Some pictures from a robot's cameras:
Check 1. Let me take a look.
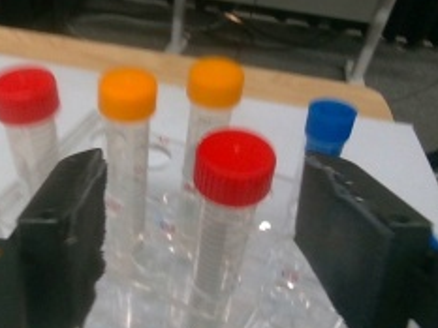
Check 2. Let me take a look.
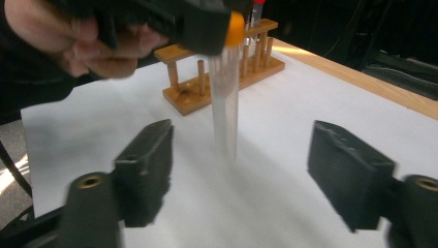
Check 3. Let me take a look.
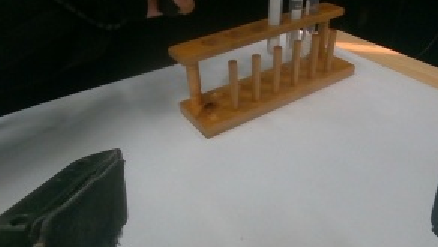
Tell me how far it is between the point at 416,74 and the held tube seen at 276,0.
Approximately 0.266 m.

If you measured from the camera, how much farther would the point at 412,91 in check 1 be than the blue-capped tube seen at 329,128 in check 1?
Approximately 1.623 m.

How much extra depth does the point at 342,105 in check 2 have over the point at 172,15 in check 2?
Approximately 0.271 m.

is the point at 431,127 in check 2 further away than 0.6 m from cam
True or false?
False.

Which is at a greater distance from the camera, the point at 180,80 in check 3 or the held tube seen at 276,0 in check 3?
The point at 180,80 in check 3.

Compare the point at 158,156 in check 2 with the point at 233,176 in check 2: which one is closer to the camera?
The point at 158,156 in check 2.

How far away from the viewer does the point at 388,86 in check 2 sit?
Approximately 0.441 m.

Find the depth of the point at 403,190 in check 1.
Approximately 0.305 m.

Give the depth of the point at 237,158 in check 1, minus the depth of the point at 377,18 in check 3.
-1.336 m.

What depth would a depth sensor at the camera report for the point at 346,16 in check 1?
Approximately 1.611 m.

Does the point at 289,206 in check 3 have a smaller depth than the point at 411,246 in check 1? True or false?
False.

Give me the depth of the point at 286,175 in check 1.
Approximately 0.294 m.

